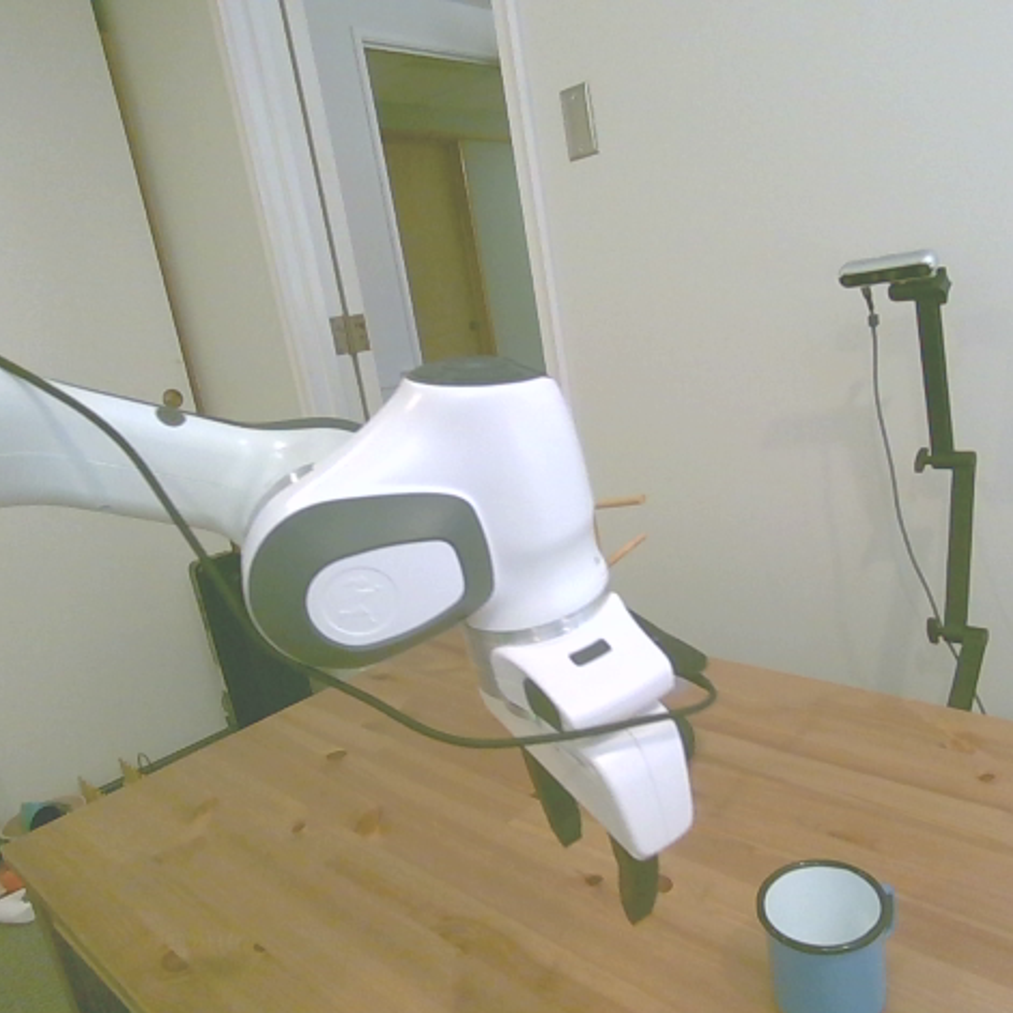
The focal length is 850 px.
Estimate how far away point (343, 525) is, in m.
0.38
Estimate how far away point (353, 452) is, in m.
0.40
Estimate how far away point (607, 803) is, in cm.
45.5
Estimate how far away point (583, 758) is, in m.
0.47
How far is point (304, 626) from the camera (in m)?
0.38
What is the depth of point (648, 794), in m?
0.43
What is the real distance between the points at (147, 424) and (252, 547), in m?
0.10
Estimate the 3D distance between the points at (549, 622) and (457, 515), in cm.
8.2
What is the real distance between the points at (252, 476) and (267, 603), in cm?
11.1
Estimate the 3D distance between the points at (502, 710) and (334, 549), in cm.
22.6
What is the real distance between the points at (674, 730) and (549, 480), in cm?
14.4
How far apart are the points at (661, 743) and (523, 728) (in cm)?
13.1
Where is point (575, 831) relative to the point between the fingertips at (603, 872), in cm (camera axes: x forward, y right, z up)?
3.1, -2.0, 1.6
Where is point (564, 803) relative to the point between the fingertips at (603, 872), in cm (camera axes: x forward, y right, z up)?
1.9, -2.7, 3.9
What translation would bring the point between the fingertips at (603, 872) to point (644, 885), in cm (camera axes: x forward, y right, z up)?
-5.2, 2.6, 1.4
